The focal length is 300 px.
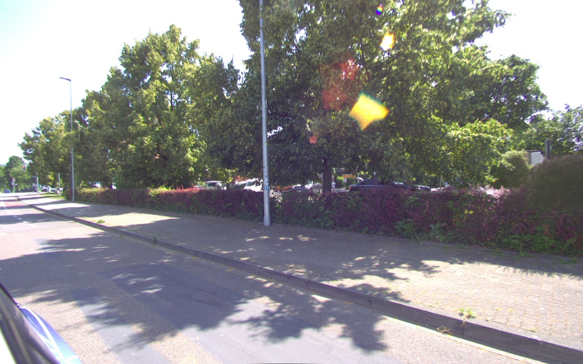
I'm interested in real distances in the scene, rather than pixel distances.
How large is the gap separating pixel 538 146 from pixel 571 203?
27802mm

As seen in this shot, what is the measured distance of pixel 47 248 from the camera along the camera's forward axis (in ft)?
24.4

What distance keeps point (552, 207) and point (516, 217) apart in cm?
51

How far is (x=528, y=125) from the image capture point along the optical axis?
16993 mm

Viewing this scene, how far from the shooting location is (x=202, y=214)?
12012 millimetres

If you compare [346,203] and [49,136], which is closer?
[346,203]

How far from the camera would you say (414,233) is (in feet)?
21.3

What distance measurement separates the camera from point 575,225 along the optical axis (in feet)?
15.8

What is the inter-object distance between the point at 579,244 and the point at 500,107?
1526 centimetres

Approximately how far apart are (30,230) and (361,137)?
11.8 meters

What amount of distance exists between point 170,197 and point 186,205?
1.36 metres

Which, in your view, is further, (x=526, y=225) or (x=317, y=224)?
(x=317, y=224)

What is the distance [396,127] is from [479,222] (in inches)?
174

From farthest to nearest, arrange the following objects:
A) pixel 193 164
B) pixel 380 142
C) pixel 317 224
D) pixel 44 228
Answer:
pixel 193 164 > pixel 44 228 > pixel 317 224 > pixel 380 142

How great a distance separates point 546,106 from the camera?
1609 cm

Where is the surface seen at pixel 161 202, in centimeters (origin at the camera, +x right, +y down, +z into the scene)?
(-591, 98, 1428)

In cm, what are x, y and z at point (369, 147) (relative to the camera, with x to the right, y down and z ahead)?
(229, -92, 847)

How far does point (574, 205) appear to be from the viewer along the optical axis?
4802mm

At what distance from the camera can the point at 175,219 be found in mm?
11557

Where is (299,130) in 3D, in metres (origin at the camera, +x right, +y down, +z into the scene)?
(0.38, -1.53, 9.41)

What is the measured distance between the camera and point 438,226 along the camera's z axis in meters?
6.18

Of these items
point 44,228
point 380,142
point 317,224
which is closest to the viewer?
point 380,142

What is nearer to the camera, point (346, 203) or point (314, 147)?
point (346, 203)
